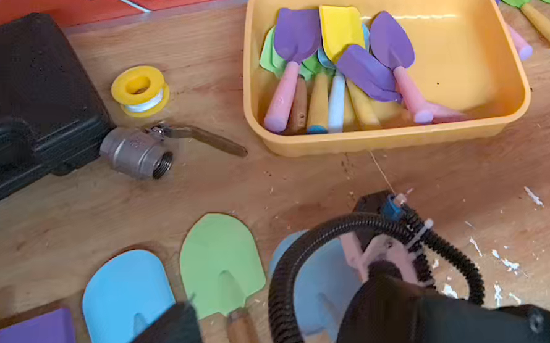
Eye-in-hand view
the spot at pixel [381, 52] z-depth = 21.9in
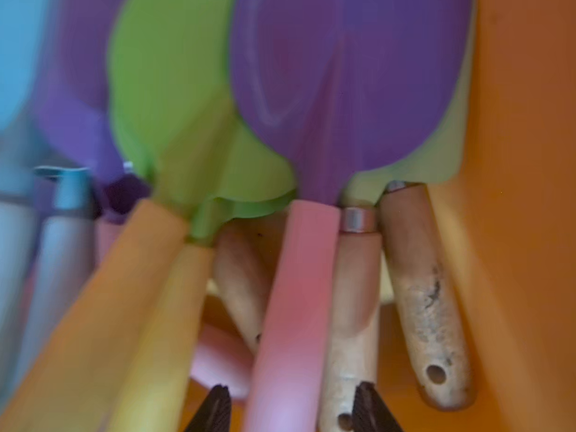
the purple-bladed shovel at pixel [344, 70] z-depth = 3.8in
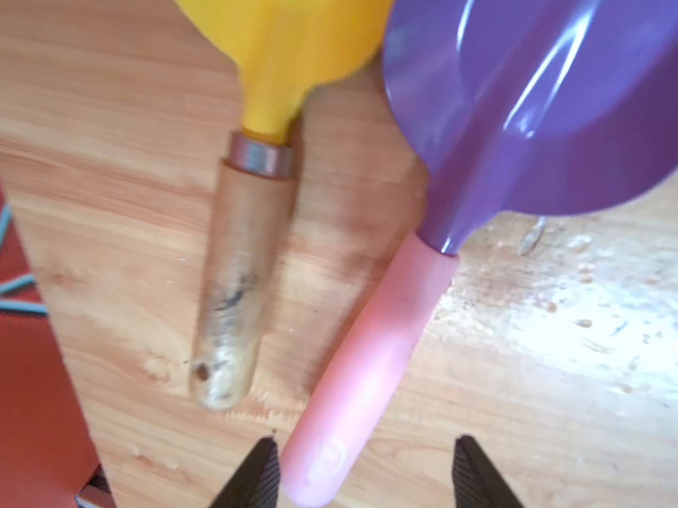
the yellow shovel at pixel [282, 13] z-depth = 3.7in
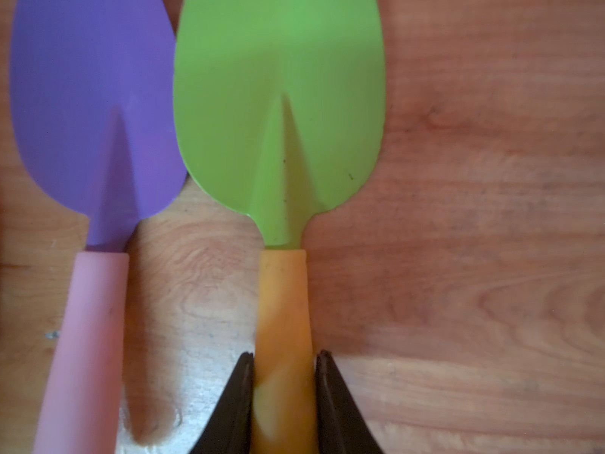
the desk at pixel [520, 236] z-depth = 3.8in
